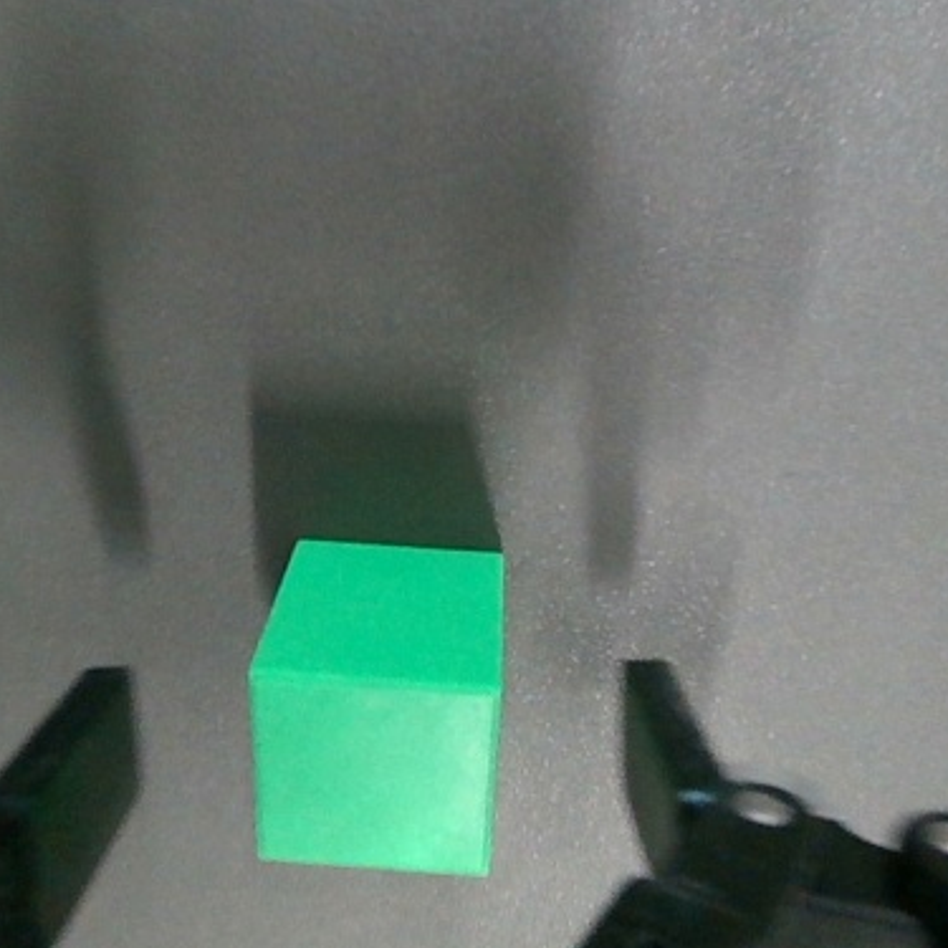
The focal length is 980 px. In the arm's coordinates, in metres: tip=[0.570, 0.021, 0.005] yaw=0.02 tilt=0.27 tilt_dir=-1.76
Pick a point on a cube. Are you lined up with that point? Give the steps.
Cube: pixel (375, 704)
Where the gripper would land: (381, 740)
Error right in the image ≈ 0.003 m
Error up in the image ≈ 0.027 m
Image right, in the arm's axes = (cos(yaw), sin(yaw)) = (cos(0.02), sin(0.02)) = (1.000, 0.020)
Image up, in the arm's axes = (-sin(yaw), cos(yaw)) = (-0.020, 1.000)
Move = error right × image right + error up × image up = 0.003 × (1.000, 0.020) + 0.027 × (-0.020, 1.000) = (0.002, 0.027) m
New position = tip + move = (0.570, 0.021) + (0.002, 0.027) = (0.572, 0.048) m
Distance to move = √(0.002² + 0.027²) = 0.027 m
Lined up (within 0.02 m)? 0.027 ≥ 0.02, so no
